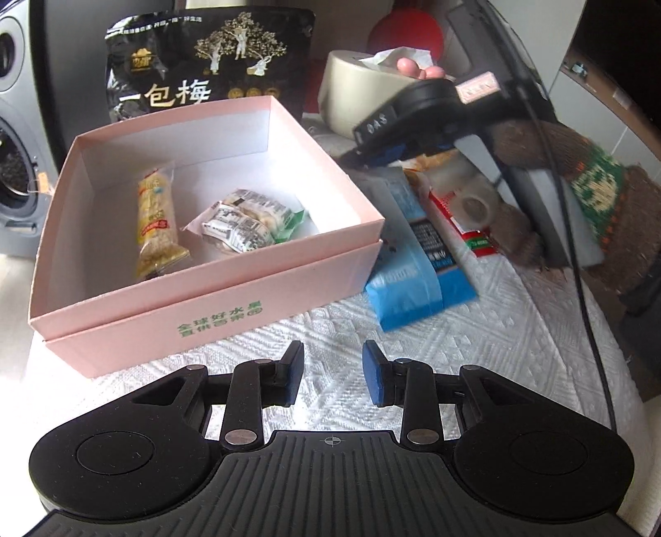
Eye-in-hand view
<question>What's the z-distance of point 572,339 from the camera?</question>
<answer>23.2 centimetres</answer>
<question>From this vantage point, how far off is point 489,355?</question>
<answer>20.7 centimetres</answer>
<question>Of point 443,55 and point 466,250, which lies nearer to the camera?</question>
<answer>point 466,250</answer>
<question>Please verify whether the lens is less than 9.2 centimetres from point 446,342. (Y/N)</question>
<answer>N</answer>
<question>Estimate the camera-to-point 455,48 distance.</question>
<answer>72.2 centimetres</answer>
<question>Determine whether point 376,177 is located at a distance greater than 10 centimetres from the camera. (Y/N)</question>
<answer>Y</answer>
